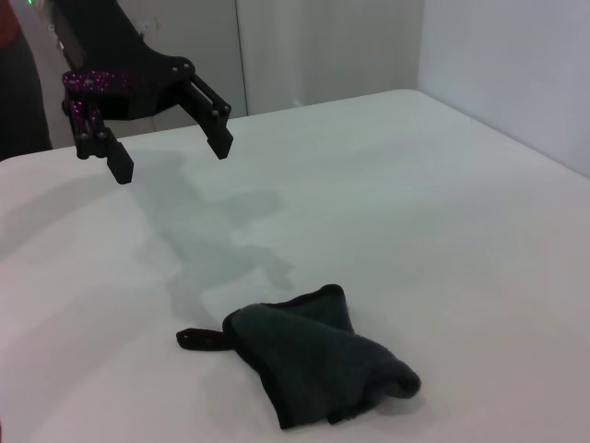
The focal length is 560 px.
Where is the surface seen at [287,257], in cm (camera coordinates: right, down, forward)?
(-1.2, 3.0, 50.1)

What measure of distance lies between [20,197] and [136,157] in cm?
13.9

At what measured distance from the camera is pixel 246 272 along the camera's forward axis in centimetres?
48.3

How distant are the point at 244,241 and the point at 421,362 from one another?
20.8 centimetres

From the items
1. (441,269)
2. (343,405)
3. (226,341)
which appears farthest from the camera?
(441,269)

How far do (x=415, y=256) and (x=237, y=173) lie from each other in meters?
0.246

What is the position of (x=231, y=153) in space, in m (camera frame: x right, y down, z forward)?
(-0.085, -0.086, 0.688)

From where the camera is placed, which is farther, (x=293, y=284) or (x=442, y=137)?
(x=442, y=137)

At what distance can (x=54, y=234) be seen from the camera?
0.542 metres

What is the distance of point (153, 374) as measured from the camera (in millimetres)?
387

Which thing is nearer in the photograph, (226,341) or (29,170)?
(226,341)

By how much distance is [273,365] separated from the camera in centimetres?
36.8

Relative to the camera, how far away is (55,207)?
1.928ft

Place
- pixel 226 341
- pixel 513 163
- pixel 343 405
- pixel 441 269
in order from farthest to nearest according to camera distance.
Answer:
1. pixel 513 163
2. pixel 441 269
3. pixel 226 341
4. pixel 343 405

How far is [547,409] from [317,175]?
1.162 ft

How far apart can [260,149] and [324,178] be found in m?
0.112

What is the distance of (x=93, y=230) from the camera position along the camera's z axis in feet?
1.796

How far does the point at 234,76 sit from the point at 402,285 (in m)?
1.719

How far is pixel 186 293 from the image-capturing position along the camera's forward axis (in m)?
0.461

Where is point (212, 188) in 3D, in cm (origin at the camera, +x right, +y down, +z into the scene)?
(-9.7, -3.8, 61.4)

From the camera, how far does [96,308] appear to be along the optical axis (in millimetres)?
448

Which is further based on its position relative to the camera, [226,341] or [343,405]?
[226,341]

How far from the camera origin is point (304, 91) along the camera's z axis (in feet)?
5.037
